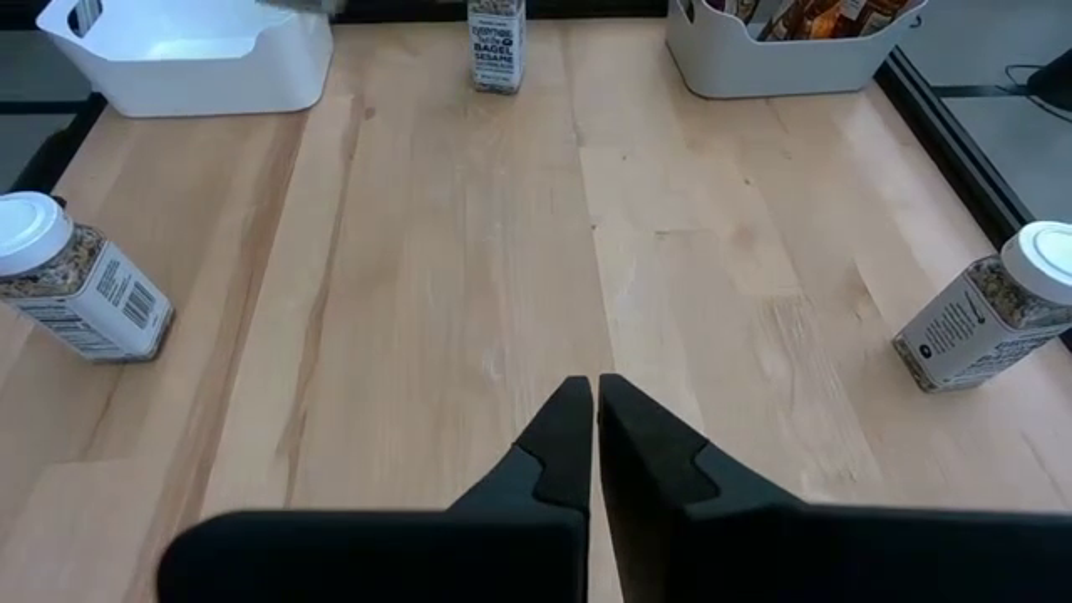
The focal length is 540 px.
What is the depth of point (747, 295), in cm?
37.3
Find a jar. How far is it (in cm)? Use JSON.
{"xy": [72, 283], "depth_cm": 27.3}
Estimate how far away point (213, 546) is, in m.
0.036
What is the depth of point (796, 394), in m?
0.331
